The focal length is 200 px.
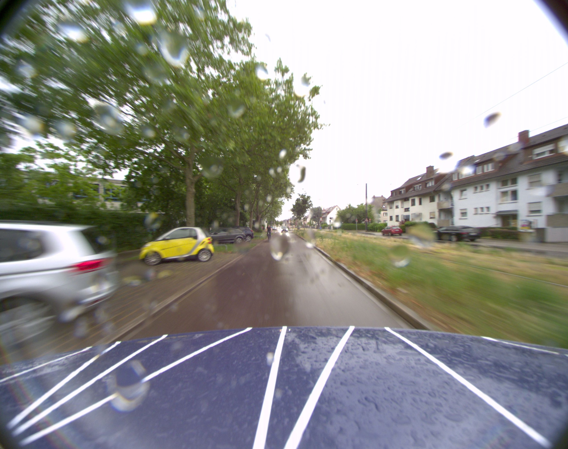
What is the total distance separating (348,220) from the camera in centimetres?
6532

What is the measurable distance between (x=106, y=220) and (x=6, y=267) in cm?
997

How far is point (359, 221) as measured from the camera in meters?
62.8

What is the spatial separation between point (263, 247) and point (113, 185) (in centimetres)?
1925

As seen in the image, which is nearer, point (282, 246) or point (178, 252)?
point (178, 252)

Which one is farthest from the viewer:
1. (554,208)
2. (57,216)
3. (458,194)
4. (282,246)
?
(458,194)

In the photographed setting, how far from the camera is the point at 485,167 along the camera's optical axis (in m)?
25.3

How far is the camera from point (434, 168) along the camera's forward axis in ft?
123

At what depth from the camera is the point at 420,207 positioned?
117 ft

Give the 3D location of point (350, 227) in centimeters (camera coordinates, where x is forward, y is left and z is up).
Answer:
(6144, -2027, -36)

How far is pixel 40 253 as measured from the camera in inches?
106

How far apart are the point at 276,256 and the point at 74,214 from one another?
9.15 m

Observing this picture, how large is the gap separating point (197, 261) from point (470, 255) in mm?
14356

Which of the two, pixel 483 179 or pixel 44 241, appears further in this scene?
pixel 483 179

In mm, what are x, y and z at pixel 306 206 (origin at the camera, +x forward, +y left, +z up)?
(28888, -3098, 2964)

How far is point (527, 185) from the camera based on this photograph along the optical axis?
20.5 metres

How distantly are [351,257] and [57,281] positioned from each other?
811cm

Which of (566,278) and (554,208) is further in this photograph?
(554,208)

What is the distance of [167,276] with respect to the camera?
21.7 ft

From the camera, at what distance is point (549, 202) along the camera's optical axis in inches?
737

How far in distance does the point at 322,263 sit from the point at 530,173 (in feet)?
87.7

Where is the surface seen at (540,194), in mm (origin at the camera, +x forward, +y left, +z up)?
(19472, -24879, 3134)

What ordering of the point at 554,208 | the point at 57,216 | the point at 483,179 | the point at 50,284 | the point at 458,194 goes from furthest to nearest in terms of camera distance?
the point at 458,194 → the point at 483,179 → the point at 554,208 → the point at 57,216 → the point at 50,284
